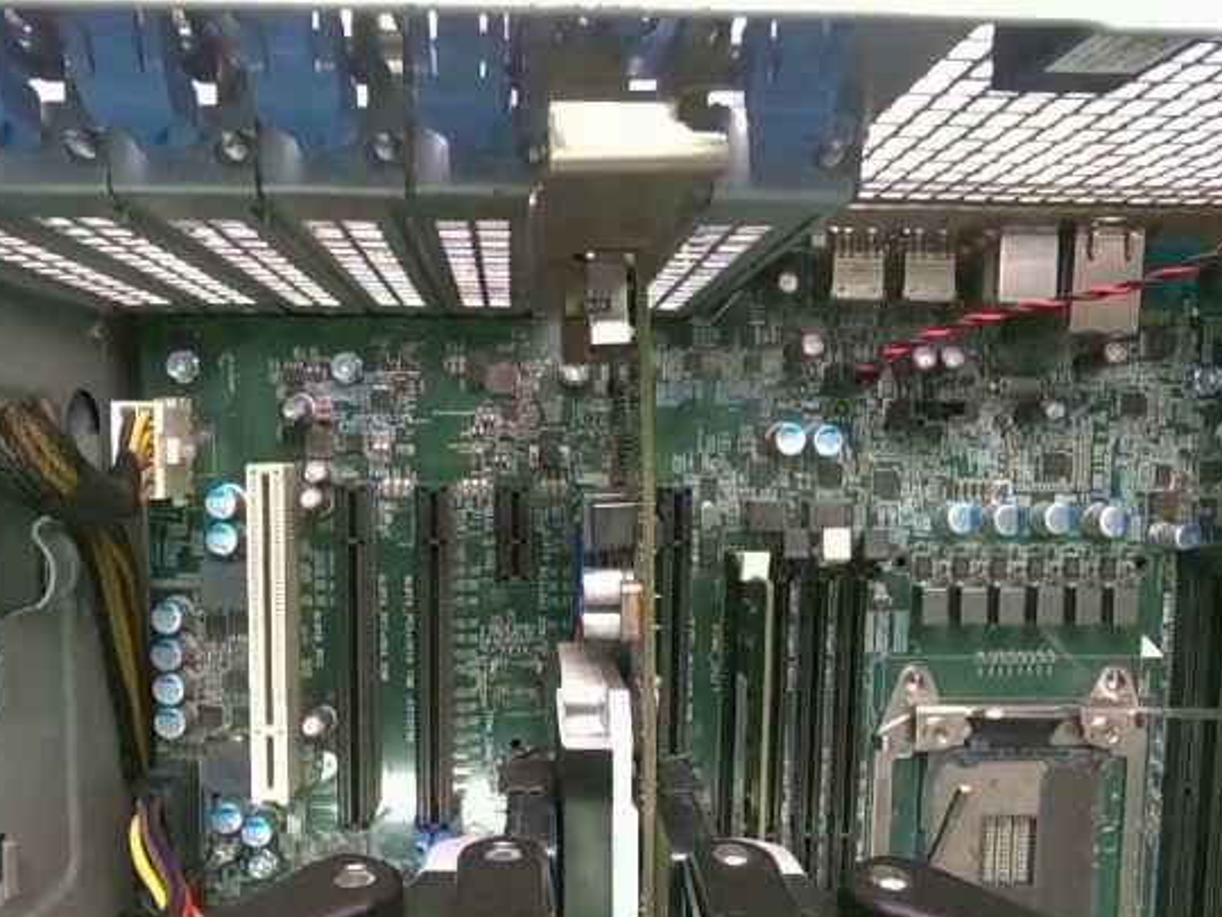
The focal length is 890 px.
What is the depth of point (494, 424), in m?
0.231
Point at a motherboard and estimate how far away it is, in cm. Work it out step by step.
Location: (922, 551)
Edges: (149, 553), (1175, 607)
Apparent span = √((1175 - 149)² + (607 - 553)²) = 1027 px
Actual span ≈ 27.5 cm
Distance from the camera = focal length · actual span / apparent span = 890 · 27.5 / 1027 = 23.8 cm
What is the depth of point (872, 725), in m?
0.240
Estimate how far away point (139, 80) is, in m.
0.106
